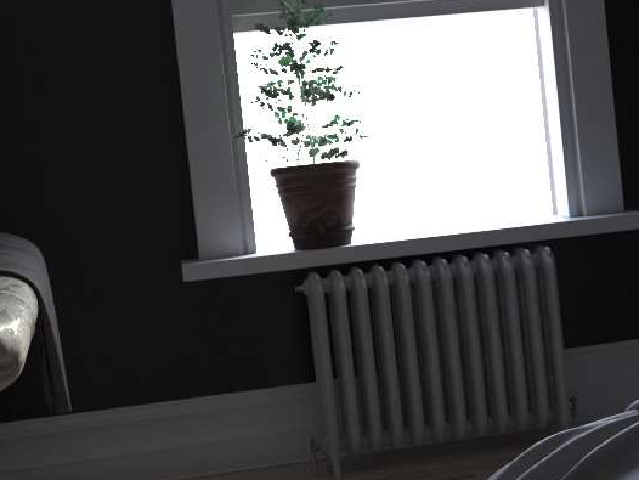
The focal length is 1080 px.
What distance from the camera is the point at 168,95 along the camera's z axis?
4.51 m

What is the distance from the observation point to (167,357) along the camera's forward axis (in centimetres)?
456

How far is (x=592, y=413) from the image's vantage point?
4787mm

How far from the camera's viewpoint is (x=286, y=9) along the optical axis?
4.45 metres

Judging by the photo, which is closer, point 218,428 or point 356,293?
point 356,293

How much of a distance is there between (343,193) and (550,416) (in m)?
1.27

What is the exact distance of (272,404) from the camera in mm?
4607

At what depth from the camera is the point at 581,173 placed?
463 cm

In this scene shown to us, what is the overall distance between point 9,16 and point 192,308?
1.42 m

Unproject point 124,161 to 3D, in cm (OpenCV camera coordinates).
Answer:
(-81, -33, 449)

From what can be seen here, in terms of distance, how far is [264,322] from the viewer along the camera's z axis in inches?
181

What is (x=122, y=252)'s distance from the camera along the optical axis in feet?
14.8

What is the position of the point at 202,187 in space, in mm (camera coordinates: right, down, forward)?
(-480, -214, 4407)

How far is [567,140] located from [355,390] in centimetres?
143

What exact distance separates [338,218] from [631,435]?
7.99ft

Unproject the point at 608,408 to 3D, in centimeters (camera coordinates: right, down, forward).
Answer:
(128, 75, 480)

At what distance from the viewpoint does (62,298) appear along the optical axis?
14.7 feet

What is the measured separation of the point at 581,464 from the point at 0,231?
3079mm

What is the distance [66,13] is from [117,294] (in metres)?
1.18
